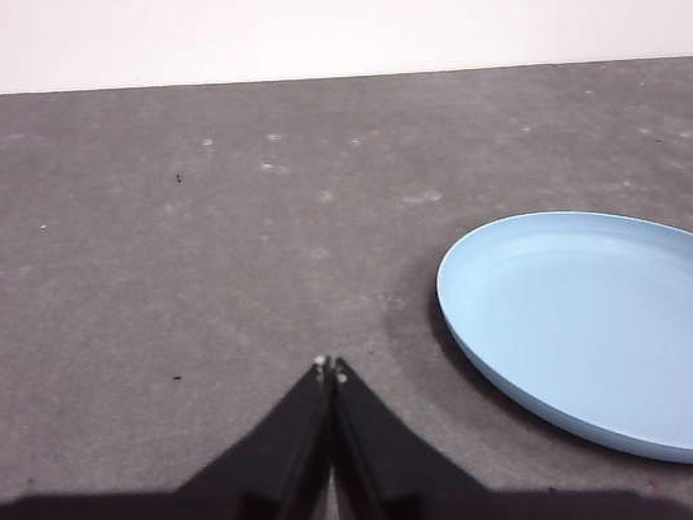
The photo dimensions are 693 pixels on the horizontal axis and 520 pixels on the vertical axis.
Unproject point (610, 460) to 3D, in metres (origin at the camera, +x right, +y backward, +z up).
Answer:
(0.115, -0.263, -0.088)

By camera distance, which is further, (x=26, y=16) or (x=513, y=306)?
(x=26, y=16)

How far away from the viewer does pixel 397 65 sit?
78.2 cm

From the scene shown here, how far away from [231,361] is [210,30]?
0.520 m

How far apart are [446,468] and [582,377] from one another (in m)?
0.243

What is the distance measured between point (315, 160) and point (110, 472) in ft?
1.143

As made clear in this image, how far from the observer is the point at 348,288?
36.9 centimetres

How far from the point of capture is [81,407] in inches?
10.99

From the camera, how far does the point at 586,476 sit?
256mm

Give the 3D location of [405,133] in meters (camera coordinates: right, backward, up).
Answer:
(0.060, -0.601, 0.128)

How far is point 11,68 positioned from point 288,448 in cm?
73.2

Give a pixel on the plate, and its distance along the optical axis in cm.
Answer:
(601, 323), 33.9 cm

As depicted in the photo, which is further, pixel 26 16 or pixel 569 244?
pixel 26 16

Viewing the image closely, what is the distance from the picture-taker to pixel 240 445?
0.091 metres

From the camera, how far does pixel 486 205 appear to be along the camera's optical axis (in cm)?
47.1

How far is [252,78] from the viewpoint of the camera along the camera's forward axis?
0.743 m

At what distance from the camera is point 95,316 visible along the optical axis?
0.337 metres

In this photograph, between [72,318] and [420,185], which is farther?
[420,185]
